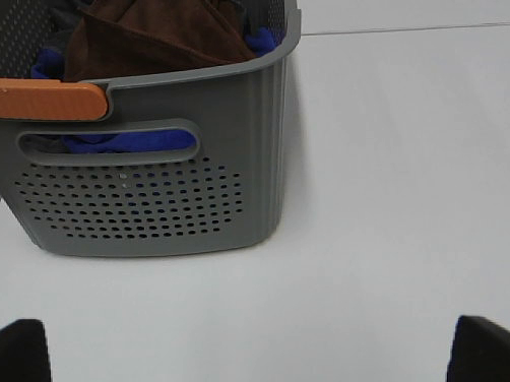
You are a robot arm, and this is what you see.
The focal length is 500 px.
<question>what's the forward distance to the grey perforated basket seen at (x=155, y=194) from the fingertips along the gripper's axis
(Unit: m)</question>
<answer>0.264 m</answer>
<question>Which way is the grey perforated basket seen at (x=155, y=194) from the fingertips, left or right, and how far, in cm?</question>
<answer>left by 6.8 cm</answer>
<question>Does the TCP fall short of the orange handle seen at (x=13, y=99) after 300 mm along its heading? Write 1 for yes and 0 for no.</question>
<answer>0</answer>
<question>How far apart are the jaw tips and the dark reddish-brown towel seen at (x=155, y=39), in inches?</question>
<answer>14.8 in</answer>
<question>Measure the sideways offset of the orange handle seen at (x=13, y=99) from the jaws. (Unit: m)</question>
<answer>left by 0.138 m</answer>
